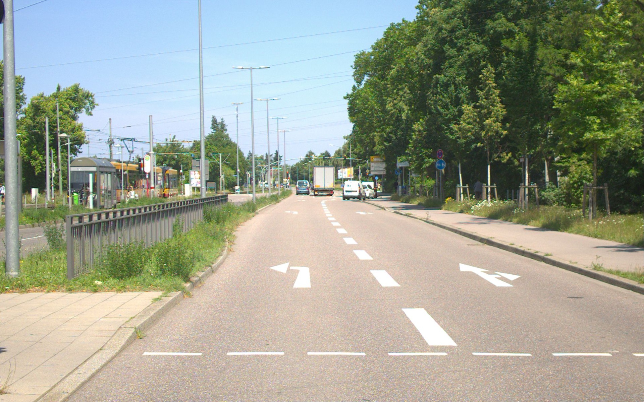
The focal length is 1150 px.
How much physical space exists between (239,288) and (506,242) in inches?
489

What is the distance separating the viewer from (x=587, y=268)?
19089 mm

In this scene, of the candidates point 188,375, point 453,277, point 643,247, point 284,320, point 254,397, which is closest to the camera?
point 254,397

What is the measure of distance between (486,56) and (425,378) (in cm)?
5082

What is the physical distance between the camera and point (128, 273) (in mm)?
15501

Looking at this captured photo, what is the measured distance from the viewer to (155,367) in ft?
30.5

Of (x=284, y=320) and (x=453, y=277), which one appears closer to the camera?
(x=284, y=320)

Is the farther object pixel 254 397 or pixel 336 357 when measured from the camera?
pixel 336 357

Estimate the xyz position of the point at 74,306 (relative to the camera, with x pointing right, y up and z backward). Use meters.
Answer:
(-2.74, -1.22, -12.84)

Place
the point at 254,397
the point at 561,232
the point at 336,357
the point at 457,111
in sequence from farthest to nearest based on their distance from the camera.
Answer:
the point at 457,111 → the point at 561,232 → the point at 336,357 → the point at 254,397

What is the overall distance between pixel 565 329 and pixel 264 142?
6001 cm

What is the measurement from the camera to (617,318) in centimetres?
1278

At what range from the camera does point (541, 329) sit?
11728 mm

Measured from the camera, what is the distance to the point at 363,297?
1502 cm

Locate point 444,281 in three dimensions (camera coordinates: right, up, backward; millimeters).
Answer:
(1899, -1281, -17564)

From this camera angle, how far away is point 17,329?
430 inches

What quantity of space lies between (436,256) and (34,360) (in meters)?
15.3

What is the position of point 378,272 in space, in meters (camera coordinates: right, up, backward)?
(0.98, -1.25, -19.04)

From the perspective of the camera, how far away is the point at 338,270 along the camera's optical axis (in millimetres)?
19637

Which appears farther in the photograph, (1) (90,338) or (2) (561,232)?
(2) (561,232)

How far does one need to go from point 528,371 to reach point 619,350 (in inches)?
61.2

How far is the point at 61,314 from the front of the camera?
12170mm

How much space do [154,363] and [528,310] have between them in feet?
17.9
